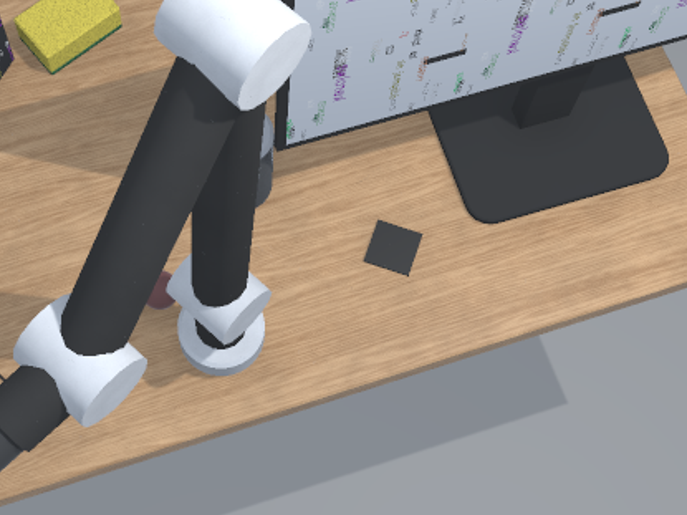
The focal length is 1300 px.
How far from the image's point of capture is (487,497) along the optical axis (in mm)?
2023

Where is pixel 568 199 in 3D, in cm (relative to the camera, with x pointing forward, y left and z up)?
(136.4, -22.9, 5.9)

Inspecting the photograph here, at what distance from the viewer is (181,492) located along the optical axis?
78.39 inches

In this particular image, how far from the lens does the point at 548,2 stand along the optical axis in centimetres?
112.1

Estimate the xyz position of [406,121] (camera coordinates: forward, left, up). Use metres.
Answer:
(1.395, -0.066, 0.144)

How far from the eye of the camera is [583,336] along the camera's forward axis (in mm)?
2128

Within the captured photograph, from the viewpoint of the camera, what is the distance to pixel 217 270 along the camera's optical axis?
1.064m

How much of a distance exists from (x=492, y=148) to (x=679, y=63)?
105.4 centimetres

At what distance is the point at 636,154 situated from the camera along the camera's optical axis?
138.7 cm

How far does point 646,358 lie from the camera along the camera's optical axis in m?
2.122

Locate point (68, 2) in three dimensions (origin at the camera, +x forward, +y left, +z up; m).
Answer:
(1.376, 0.295, 0.275)

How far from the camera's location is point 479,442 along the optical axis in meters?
2.053

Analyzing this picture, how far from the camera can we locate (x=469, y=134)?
1.383 metres

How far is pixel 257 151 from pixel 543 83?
48.1cm

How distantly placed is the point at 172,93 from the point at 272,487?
129.7cm

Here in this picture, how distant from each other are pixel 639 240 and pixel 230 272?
0.490 m
